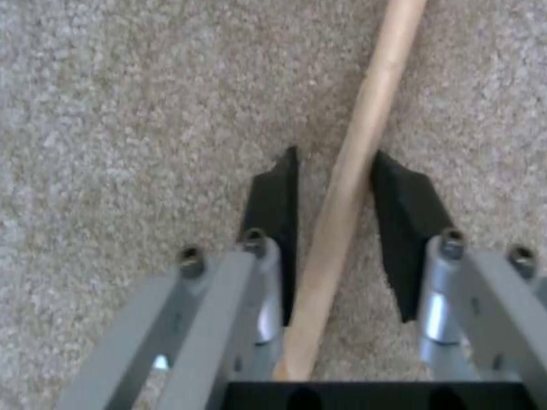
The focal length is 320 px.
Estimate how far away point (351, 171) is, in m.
0.13
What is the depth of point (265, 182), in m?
0.10
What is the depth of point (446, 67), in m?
0.14
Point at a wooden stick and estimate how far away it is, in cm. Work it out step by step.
Position in the image: (337, 221)
Edges: (339, 153), (370, 163)
Apparent span = √((370 - 339)² + (163 - 153)²) = 33 px
Real span ≈ 1.3 cm
Depth = focal length · real span / apparent span = 320 · 1.3 / 33 = 12.6 cm
